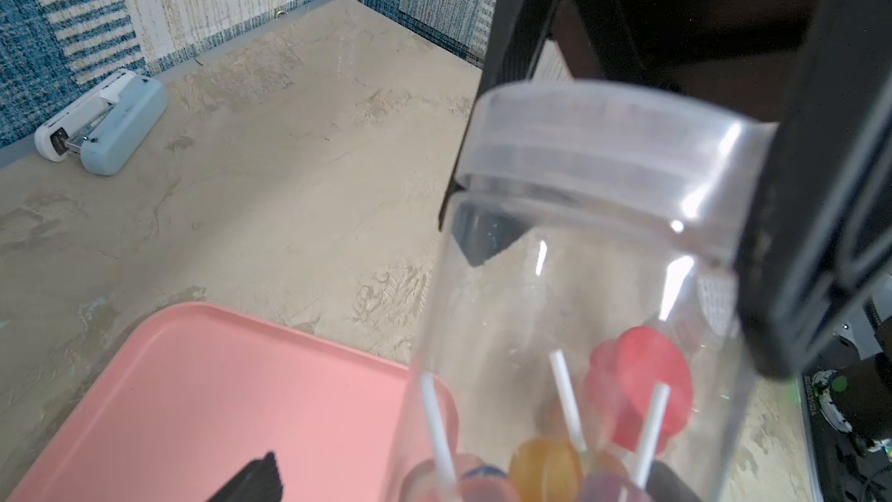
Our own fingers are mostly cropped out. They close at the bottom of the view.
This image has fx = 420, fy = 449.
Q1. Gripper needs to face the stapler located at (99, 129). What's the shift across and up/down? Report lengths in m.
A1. Left: 0.289 m and up: 0.017 m.

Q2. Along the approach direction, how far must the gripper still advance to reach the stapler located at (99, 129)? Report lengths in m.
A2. 0.275 m.

